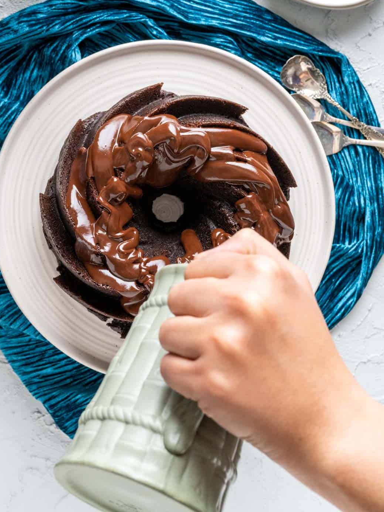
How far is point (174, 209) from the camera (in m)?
0.855
